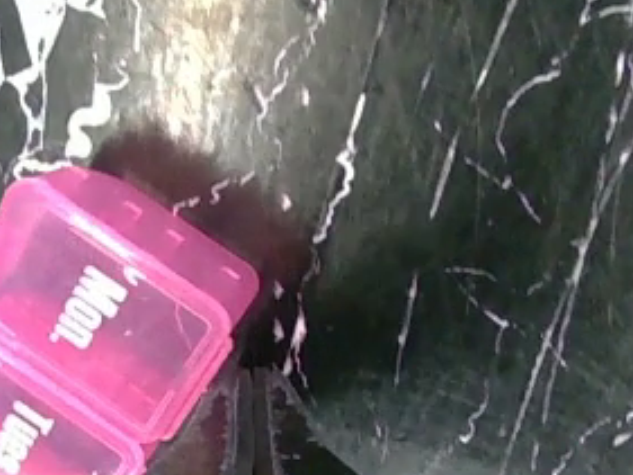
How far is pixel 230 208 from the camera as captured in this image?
0.467 feet

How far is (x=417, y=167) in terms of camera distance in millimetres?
133

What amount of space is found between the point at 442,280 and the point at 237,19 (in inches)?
1.99

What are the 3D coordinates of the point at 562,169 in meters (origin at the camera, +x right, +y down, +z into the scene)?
(0.035, -0.010, 0.129)

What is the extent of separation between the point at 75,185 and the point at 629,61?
8.0 centimetres

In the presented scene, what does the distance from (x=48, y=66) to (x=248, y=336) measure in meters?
0.055

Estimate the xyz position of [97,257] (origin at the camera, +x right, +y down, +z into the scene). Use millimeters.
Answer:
(-31, 3, 125)

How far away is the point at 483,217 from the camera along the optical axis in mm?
134

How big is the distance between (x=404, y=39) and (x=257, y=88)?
2.3 centimetres

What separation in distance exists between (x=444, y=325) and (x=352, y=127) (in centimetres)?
3.4

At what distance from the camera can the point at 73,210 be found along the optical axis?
125 mm

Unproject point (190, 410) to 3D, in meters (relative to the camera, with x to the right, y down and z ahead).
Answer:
(-0.019, 0.026, 0.130)

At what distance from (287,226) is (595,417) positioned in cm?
5.7

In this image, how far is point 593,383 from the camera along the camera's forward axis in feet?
0.452

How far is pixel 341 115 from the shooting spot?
13.4 centimetres

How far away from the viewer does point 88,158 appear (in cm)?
14.5

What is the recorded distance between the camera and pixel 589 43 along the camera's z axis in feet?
0.403

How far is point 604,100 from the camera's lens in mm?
125
